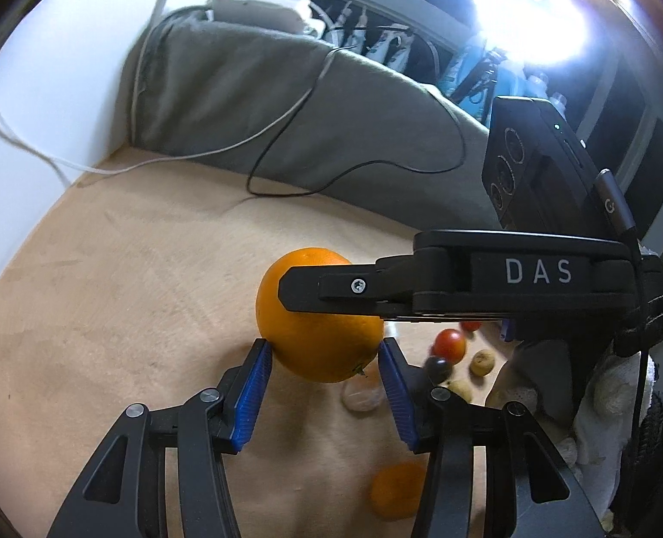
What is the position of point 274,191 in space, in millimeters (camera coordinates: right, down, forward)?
(-68, -93, 305)

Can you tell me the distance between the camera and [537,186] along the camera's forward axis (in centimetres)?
7.8

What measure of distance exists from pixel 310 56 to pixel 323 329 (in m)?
0.281

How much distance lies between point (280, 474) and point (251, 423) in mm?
62

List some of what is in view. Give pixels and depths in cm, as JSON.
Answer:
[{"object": "orange", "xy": [313, 334], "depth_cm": 10.8}, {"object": "grey cushion", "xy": [287, 98], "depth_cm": 25.5}]

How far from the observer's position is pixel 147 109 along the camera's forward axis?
0.741 feet

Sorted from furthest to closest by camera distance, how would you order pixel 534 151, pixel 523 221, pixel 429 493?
pixel 523 221, pixel 534 151, pixel 429 493

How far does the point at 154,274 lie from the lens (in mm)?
163

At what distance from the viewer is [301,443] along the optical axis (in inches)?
4.92

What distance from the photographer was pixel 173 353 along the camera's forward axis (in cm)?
13.2

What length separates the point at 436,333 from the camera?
239 millimetres

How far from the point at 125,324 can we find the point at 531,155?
0.750 feet

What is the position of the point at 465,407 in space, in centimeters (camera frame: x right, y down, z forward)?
(4.1, 4.1, 6.4)

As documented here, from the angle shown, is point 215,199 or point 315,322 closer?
point 315,322

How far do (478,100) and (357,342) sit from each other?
1.637ft

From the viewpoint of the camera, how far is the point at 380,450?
0.136 metres

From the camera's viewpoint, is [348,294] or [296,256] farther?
[296,256]

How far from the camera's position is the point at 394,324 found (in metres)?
0.225
